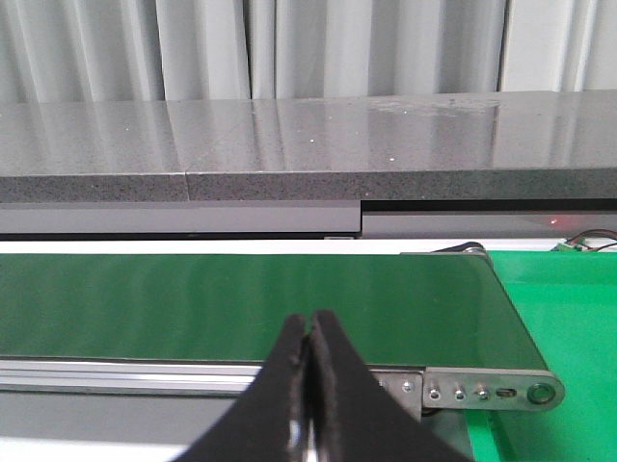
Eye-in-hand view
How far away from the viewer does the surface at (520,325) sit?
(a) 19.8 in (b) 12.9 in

(b) 12.9 in

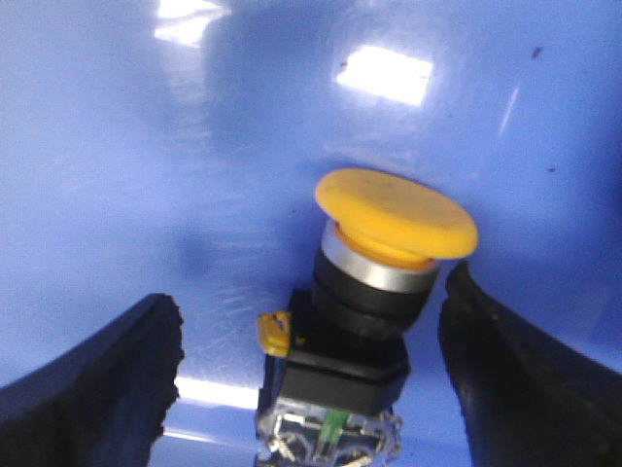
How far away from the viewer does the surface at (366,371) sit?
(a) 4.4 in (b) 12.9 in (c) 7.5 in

(a) 4.4 in

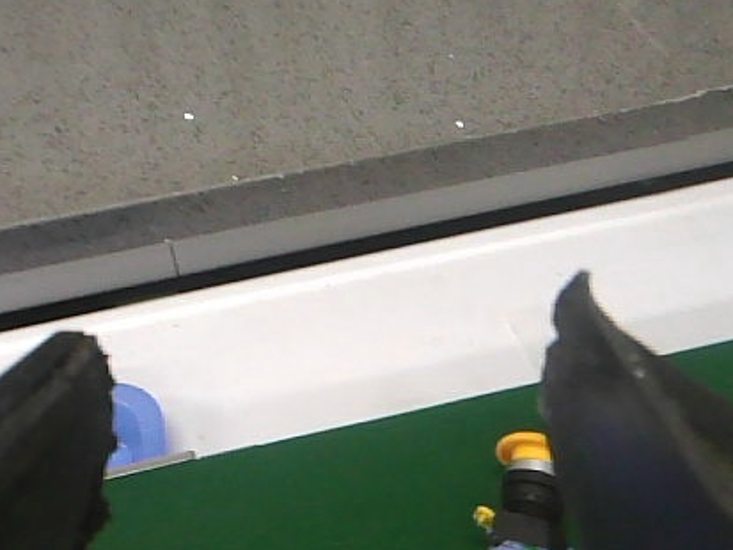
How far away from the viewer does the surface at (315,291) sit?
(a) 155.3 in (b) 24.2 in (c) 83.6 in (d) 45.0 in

(b) 24.2 in

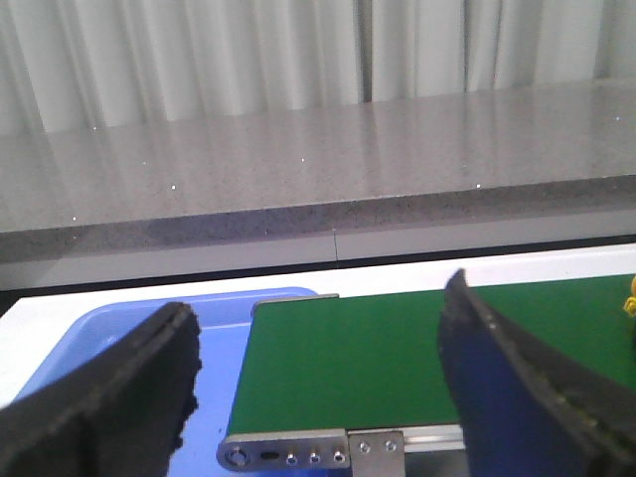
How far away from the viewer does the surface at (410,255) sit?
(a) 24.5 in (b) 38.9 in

(a) 24.5 in

